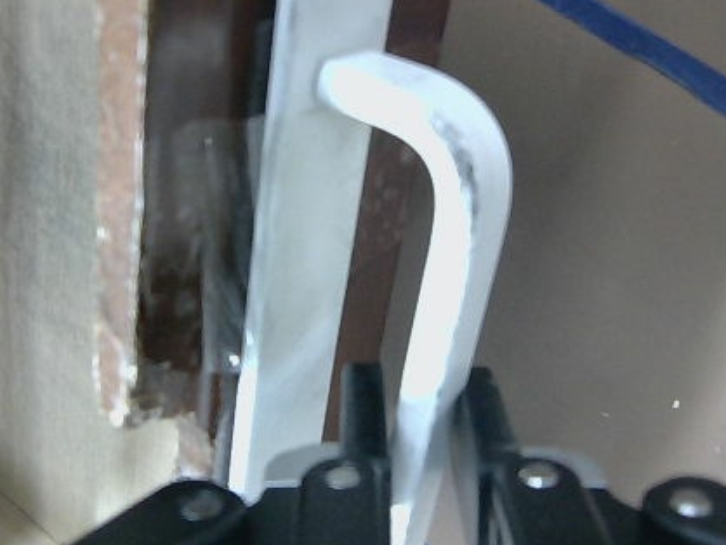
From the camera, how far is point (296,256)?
Roughly 0.131 metres

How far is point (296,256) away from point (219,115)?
Roughly 0.029 metres

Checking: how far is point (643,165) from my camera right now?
Roughly 0.252 metres

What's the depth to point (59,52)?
Roughly 0.219 metres

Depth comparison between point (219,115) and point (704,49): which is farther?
Point (704,49)

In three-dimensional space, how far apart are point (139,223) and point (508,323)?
Roughly 0.210 metres

